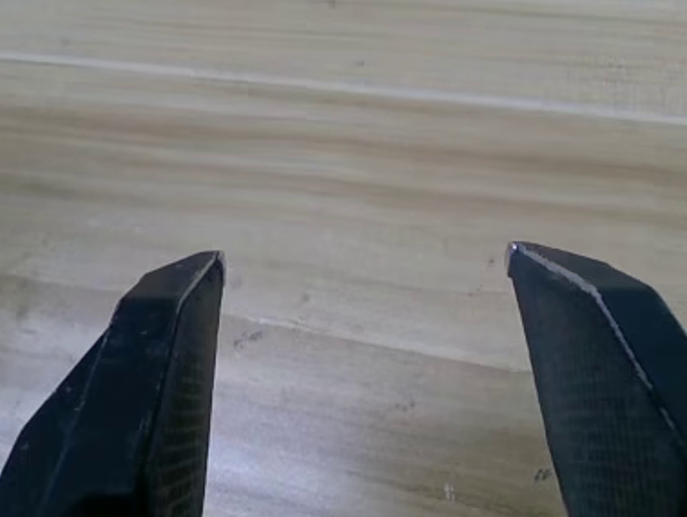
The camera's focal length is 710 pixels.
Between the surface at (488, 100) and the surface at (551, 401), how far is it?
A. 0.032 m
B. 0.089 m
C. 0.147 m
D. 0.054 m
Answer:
C
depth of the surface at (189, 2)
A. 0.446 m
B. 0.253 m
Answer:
B
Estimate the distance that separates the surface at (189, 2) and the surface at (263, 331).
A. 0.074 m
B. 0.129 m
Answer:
B
